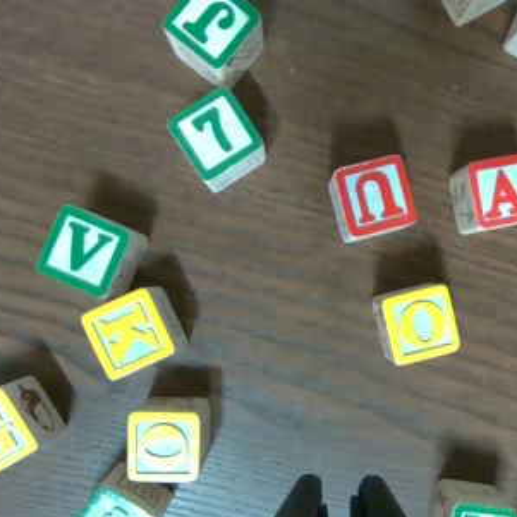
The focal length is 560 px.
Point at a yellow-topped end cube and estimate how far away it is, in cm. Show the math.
Location: (169, 423)
Endpoints: (168, 399), (168, 481)
Size in pixels = 481 - 399 = 82 px
Real size ~ 3.4 cm
Depth = focal length * real size / size in pixels = 560 * 3.4 / 82 = 23.2 cm
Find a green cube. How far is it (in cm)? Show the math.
Location: (93, 251)
Endpoints: (77, 287), (106, 221)
Size in pixels = sqrt((106 - 77)**2 + (287 - 221)**2) = 72 px
Real size ~ 2.9 cm
Depth = focal length * real size / size in pixels = 560 * 2.9 / 72 = 22.6 cm
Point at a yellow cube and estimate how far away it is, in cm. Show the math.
Location: (418, 325)
Endpoints: (381, 333), (454, 315)
Size in pixels = sqrt((454 - 381)**2 + (333 - 315)**2) = 75 px
Real size ~ 3.3 cm
Depth = focal length * real size / size in pixels = 560 * 3.3 / 75 = 24.6 cm
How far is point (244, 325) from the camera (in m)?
0.264
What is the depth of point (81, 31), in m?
0.251
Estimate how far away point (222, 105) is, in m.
0.228
